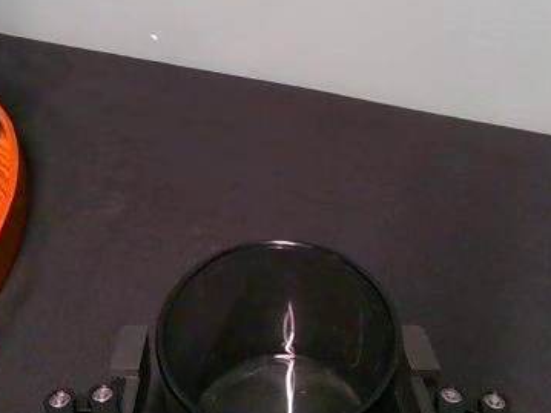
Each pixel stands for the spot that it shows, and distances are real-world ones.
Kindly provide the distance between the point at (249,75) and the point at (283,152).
Around 9.3 centimetres, point to point.

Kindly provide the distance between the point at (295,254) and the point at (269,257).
Around 0.8 centimetres, point to point.

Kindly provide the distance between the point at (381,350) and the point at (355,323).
Around 1.3 centimetres, point to point.

